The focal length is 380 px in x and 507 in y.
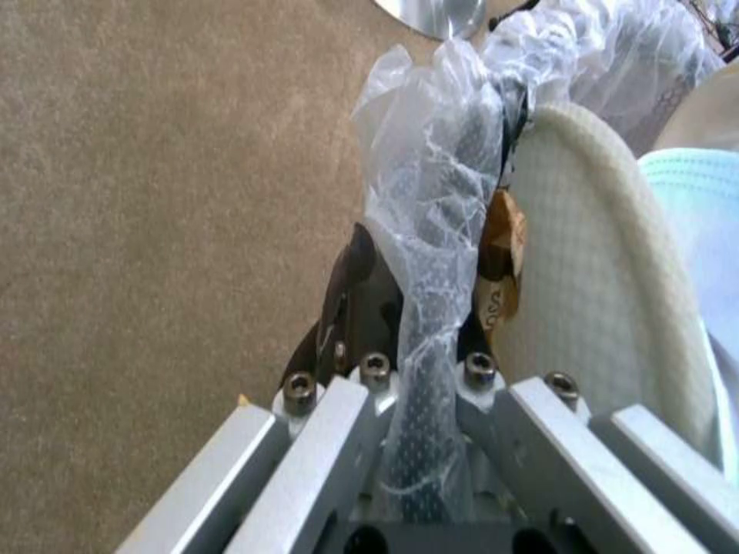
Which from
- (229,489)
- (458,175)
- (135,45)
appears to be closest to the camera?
(229,489)

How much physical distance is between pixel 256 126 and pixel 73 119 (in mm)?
210

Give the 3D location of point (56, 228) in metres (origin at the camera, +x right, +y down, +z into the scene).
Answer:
(-0.315, -0.038, 0.374)

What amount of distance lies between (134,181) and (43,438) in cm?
21.5

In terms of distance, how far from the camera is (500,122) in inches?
4.96

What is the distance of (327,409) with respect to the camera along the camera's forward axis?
8.5 cm

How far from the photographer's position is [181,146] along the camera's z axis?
46.6cm

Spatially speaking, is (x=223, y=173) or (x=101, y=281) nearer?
(x=101, y=281)

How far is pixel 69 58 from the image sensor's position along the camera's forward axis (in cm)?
43.1

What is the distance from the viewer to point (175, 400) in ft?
1.246

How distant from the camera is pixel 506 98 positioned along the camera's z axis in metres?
0.135

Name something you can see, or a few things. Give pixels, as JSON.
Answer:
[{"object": "white slipper", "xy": [593, 285]}]

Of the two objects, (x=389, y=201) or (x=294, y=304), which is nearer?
(x=389, y=201)

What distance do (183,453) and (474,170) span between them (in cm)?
36.5

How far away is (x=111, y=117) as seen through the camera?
1.425ft

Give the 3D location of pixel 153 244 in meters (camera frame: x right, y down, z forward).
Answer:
(-0.240, -0.030, 0.415)

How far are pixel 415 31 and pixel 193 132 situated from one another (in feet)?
1.739

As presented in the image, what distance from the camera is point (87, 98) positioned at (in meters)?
0.426
